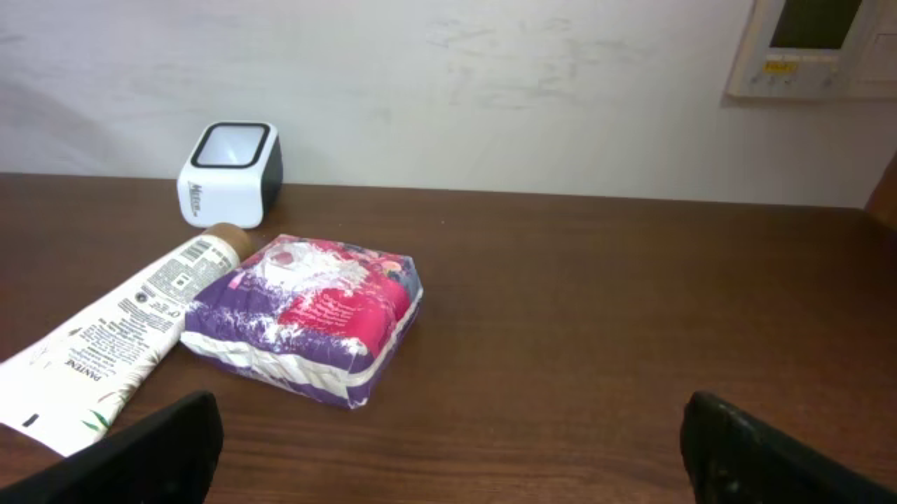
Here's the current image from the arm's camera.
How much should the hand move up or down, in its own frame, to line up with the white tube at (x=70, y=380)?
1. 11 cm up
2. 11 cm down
2

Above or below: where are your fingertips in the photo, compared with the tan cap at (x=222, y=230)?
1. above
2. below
2

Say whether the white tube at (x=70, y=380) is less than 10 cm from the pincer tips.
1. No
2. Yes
1

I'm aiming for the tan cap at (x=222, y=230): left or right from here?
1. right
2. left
2

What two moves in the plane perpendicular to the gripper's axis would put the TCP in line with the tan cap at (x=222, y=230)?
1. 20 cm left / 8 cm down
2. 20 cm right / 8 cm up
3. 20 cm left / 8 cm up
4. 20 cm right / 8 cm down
1

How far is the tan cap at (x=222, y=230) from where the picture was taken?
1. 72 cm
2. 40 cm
2

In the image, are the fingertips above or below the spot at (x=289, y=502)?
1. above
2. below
1

